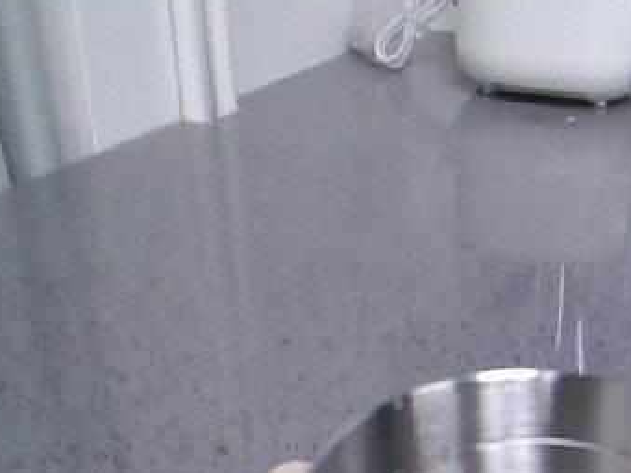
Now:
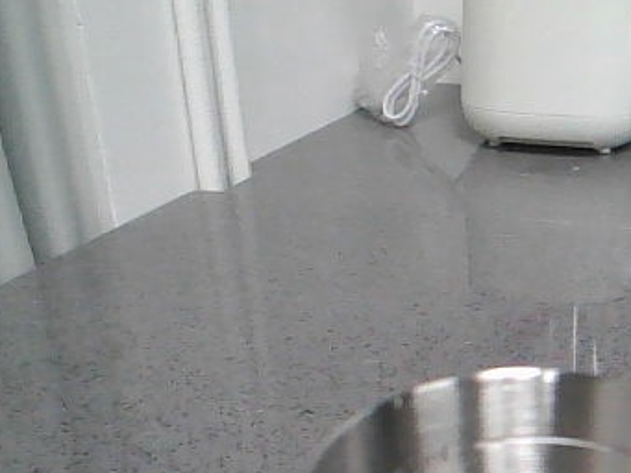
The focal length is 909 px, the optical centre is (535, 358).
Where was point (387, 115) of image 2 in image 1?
[380, 57]
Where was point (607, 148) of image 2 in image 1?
[603, 101]
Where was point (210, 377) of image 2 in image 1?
[187, 304]
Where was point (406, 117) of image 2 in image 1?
[399, 59]
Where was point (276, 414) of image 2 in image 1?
[254, 343]
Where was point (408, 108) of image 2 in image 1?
[401, 50]
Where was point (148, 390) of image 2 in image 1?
[123, 314]
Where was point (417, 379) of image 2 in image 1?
[400, 316]
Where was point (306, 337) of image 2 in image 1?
[287, 269]
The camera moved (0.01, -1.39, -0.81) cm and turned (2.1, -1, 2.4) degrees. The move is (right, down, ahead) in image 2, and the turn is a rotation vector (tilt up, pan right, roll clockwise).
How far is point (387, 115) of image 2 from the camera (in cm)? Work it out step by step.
Match in image 1: (380, 57)
Lens distortion: small
Without the rotation = (380, 57) rotated by (-2.1, 1, -2.4) degrees = (386, 101)
Parallax in y = 101 − 115 = -14 px
Pixels from centre = 101 − 358 = -257 px
Depth = (focal length × move down − pixels from centre × move ahead) ÷ parallax = (909 × (-1.39) − (-257) × (-0.81)) ÷ (-14) = (-1263.51 − 208.17) ÷ (-14) = -1471.68 ÷ (-14) = 105.1 cm
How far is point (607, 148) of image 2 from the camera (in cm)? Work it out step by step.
Match in image 1: (603, 101)
Lens distortion: small
Without the rotation = (603, 101) rotated by (-2.1, 1, -2.4) degrees = (608, 133)
Parallax in y = 133 − 148 = -15 px
Pixels from centre = 133 − 358 = -225 px
Depth = (focal length × move down − pixels from centre × move ahead) ÷ parallax = (909 × (-1.39) − (-225) × (-0.81)) ÷ (-15) = (-1263.51 − 182.25) ÷ (-15) = -1445.76 ÷ (-15) = 96.4 cm
